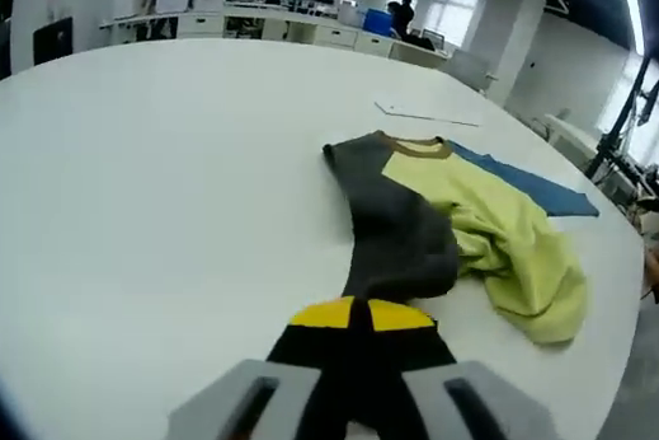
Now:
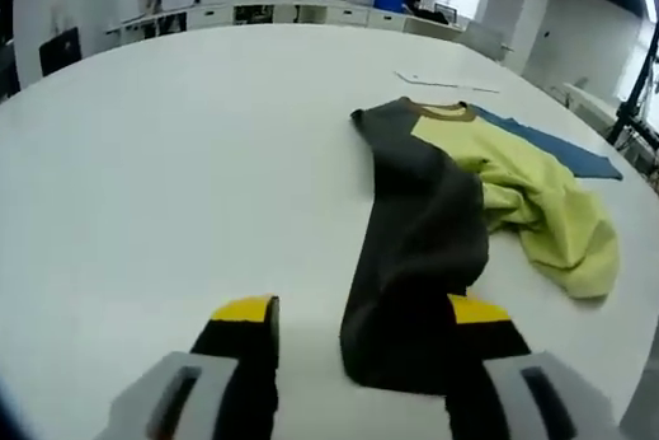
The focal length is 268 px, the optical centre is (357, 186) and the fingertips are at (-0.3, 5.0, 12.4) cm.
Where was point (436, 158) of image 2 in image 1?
[407, 200]
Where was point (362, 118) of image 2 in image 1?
[333, 154]
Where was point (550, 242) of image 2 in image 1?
[516, 288]
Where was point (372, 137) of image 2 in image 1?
[344, 175]
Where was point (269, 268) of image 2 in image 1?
[247, 293]
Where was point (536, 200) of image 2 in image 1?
[504, 247]
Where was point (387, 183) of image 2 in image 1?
[363, 225]
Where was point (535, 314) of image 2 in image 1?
[495, 359]
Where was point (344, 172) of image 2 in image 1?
[317, 207]
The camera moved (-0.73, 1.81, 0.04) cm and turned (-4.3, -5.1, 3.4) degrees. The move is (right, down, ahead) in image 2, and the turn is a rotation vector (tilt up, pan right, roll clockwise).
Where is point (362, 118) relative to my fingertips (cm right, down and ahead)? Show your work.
Same point in image 1: (333, 154)
Lens distortion: small
Corrected for the turn = (333, 154) rotated by (4.3, 5.1, -3.4) degrees = (354, 134)
Shift in y = 134 - 118 = 16 px
Pixels from centre = 134 - 186 = -52 px
Depth = (focal length * move down - pixels from centre * move ahead) / shift = (268 * 1.81 - (-52) * 0.04) / 16 = (485.08 - (-2.08)) / 16 = 487.16 / 16 = 30.4 cm
Right of the camera = (x - centre x) * depth / focal length = (362 - 357) * 30.4 / 268 = 0.6 cm
Down from the camera = (y - centre y) * depth / focal length = (118 - 186) * 30.4 / 268 = -7.7 cm
Offset = (right, down, depth) - fingertips = (0.6, -7.7, 30.4) - (-0.3, 5.0, 12.4) = (0.9, -12.7, 18.0) cm
If I closed now, would that point be between the fingertips? no
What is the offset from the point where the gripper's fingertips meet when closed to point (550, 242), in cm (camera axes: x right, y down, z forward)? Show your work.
Same point in image 1: (516, 288)
Lens distortion: too large to triangulate
Depth by eye: about 18.6 cm
Right of the camera: about 16.9 cm
Down from the camera: about 4.9 cm
Offset = (right, down, depth) - fingertips = (16.9, 4.9, 18.6) - (-0.3, 5.0, 12.4) = (17.2, -0.1, 6.2) cm
If I closed now, would that point be between the fingertips? no
